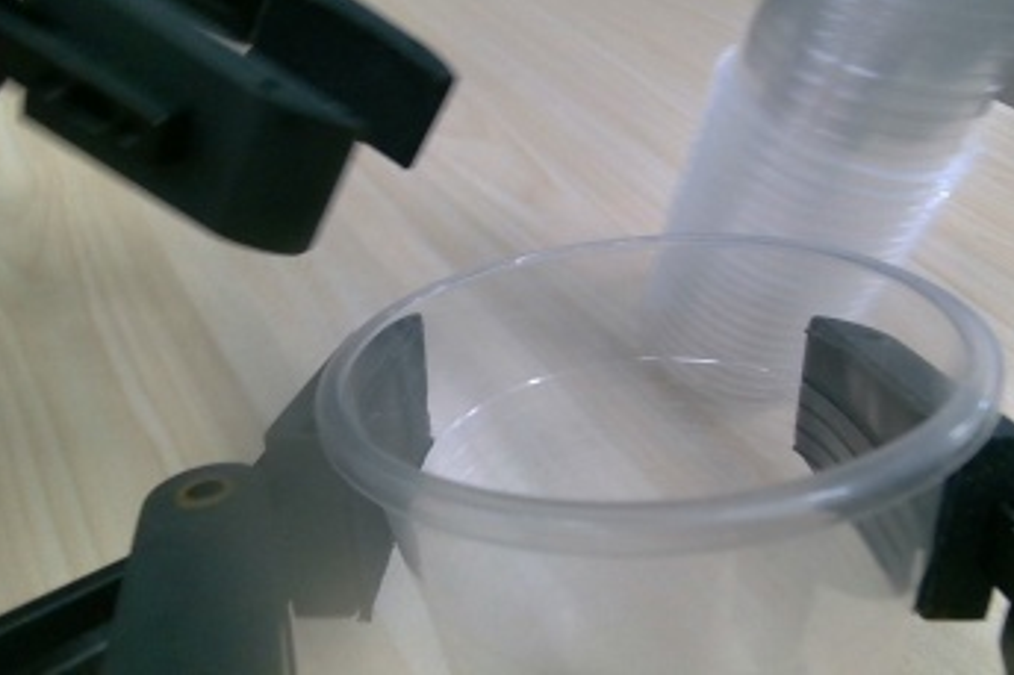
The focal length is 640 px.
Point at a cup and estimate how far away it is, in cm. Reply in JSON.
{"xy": [632, 537], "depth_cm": 6.1}
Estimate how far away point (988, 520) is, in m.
0.075
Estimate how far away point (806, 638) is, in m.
0.071
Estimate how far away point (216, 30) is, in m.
0.130
